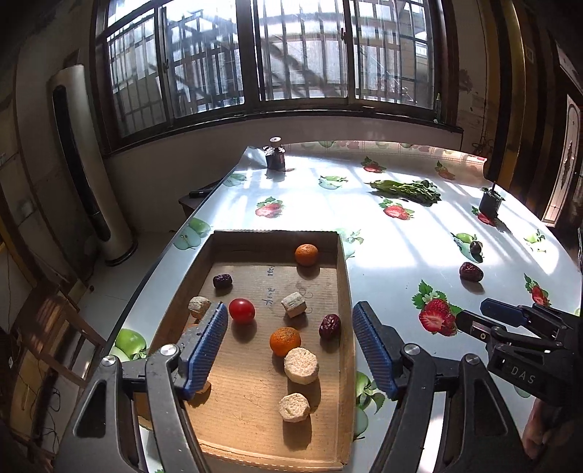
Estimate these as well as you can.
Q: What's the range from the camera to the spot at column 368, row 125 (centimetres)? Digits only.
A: 112.7
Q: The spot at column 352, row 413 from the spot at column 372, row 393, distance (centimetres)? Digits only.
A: 5.3
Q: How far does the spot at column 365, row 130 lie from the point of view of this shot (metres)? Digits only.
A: 1.150
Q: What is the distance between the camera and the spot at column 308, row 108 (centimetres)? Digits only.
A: 119.6
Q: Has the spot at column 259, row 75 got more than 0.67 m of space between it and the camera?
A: yes
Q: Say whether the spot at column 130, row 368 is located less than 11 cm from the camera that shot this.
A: yes
